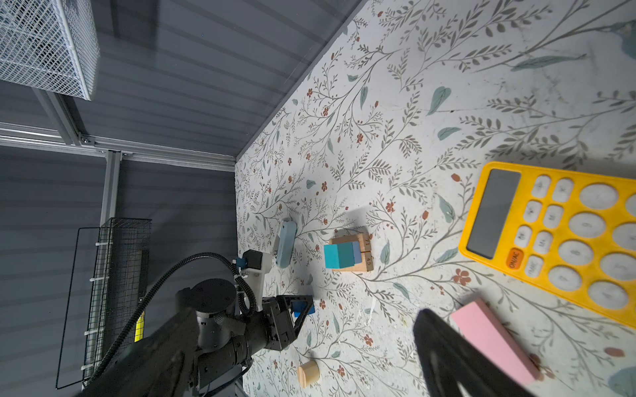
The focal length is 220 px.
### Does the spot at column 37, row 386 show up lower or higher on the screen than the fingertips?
In the frame, the spot at column 37, row 386 appears lower than the fingertips.

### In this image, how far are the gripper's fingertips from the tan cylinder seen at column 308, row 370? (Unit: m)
Something like 0.390 metres.

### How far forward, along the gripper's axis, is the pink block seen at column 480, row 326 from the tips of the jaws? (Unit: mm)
Approximately 66 millimetres.

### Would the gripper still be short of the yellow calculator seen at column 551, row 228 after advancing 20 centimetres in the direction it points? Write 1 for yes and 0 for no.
0

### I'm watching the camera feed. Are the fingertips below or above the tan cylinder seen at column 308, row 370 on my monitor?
In the shot, the fingertips are above the tan cylinder seen at column 308, row 370.

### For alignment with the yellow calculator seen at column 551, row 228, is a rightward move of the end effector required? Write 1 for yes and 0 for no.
1

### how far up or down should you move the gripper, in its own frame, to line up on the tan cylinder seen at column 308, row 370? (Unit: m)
Move the gripper 0.355 metres down.

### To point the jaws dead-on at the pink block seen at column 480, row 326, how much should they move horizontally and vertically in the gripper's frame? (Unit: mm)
It's 159 millimetres right and 104 millimetres down.

